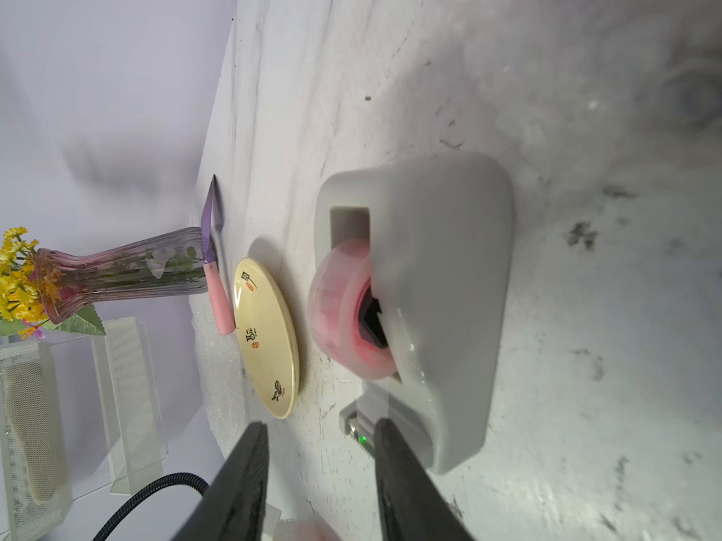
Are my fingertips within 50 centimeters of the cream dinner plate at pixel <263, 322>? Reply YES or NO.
YES.
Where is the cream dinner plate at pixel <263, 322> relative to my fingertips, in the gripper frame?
Left 6.2 centimeters, down 11.8 centimeters, forward 21.9 centimeters.
